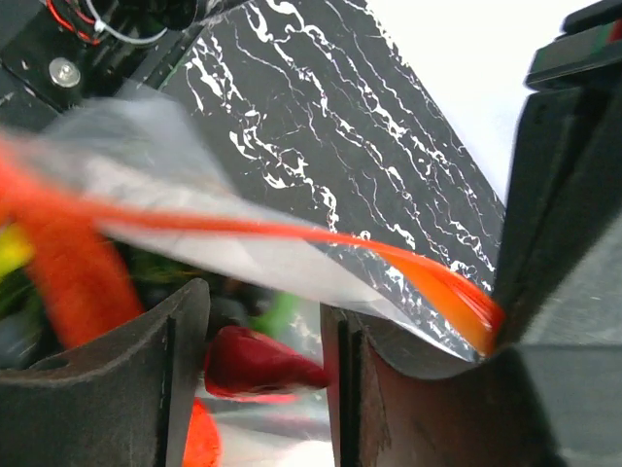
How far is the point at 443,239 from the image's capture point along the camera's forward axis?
0.621 metres

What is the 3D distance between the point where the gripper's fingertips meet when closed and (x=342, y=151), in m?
0.360

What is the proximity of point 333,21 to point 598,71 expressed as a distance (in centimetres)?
44.3

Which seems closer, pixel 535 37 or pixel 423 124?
pixel 535 37

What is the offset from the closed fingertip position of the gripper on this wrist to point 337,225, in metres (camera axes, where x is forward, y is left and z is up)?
(0.328, -0.046, 0.028)

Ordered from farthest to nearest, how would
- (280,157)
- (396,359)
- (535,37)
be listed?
(535,37), (280,157), (396,359)

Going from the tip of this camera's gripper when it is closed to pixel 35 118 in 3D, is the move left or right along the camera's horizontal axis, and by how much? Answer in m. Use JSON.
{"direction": "left", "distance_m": 0.175}

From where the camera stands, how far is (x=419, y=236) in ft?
1.902

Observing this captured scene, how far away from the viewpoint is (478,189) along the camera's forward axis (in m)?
0.695

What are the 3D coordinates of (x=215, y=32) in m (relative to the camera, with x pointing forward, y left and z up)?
(0.381, 0.088, 0.184)

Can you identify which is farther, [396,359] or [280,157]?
[280,157]

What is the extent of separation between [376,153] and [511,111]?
242mm

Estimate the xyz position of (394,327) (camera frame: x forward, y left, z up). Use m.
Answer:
(0.097, -0.019, -0.021)

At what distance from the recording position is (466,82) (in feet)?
2.008

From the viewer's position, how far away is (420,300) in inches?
22.76

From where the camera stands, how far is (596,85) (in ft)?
0.321

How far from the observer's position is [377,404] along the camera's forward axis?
71 millimetres

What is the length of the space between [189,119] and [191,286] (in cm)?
26.7

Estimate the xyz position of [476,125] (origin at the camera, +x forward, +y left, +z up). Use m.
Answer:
(0.671, -0.257, 0.167)

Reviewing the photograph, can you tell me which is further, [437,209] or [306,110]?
[437,209]

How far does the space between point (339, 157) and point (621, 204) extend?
412 mm

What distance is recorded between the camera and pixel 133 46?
1.059 feet

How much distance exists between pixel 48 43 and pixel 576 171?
0.334 meters

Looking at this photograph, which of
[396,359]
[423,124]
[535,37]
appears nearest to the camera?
[396,359]

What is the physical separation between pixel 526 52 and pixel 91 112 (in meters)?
0.508

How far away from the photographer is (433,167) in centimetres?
60.9

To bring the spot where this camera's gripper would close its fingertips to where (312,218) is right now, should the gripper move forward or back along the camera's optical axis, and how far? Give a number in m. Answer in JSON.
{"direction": "forward", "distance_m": 0.303}
